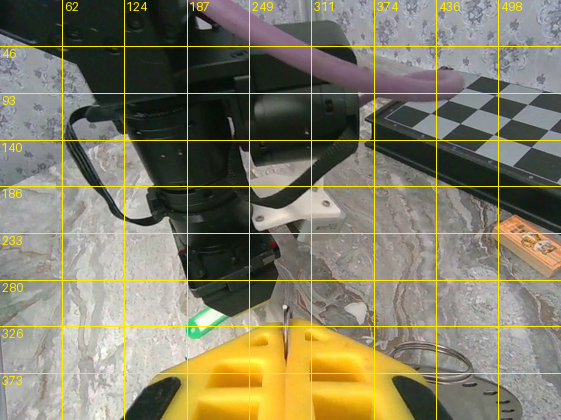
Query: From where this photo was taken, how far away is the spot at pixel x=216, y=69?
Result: about 145mm
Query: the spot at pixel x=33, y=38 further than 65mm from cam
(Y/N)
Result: Y
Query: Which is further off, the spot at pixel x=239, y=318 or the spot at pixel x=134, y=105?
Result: the spot at pixel x=239, y=318
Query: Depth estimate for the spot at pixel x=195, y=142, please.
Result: about 171mm
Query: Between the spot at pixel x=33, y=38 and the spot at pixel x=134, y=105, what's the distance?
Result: about 40mm
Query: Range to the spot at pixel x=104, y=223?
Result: about 449mm
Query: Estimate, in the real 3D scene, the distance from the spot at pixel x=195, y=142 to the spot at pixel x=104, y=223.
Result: about 341mm
